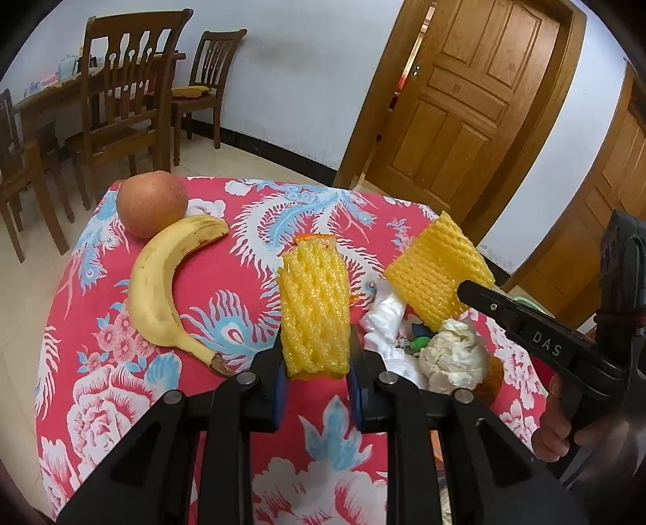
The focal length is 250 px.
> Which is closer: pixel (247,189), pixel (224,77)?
pixel (247,189)
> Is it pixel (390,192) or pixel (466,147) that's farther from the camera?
pixel (390,192)
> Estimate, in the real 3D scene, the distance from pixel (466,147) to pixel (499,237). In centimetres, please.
about 59cm
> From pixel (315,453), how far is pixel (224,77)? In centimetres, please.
about 184cm
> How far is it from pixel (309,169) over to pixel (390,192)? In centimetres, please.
about 62cm
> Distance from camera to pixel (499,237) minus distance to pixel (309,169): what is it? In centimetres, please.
about -30cm
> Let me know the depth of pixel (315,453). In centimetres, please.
about 14cm
